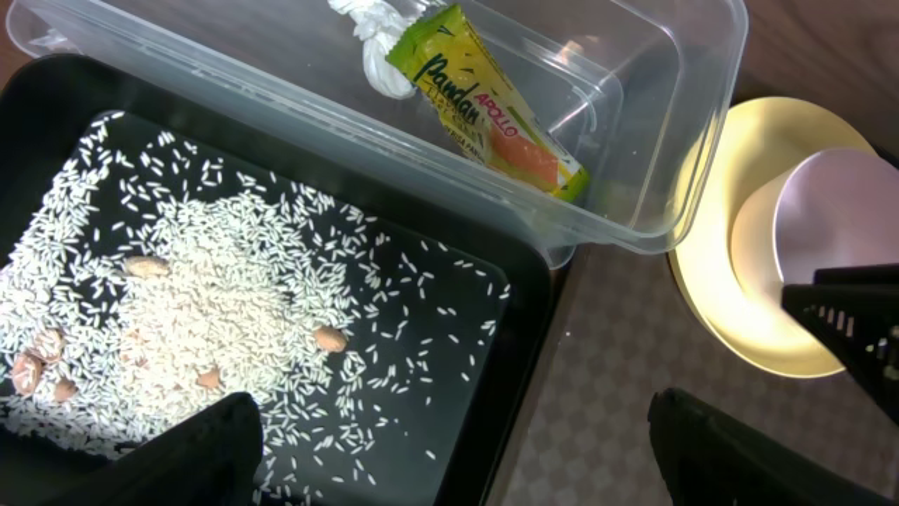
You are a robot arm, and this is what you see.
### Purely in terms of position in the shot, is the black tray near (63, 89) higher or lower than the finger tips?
In the shot, the black tray near (63, 89) appears higher than the finger tips.

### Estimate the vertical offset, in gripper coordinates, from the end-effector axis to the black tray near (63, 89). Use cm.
Go 4.7 centimeters up.

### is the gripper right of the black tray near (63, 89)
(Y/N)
Y

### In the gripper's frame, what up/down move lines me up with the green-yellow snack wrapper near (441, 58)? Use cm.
Go 5.9 centimeters up.

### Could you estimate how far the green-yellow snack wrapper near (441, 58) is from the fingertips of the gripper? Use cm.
18.9 centimeters away.

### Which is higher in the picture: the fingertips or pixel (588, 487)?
In the picture, the fingertips appear higher than pixel (588, 487).

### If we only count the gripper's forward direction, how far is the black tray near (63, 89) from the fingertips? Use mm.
159 millimeters in the pointing direction.

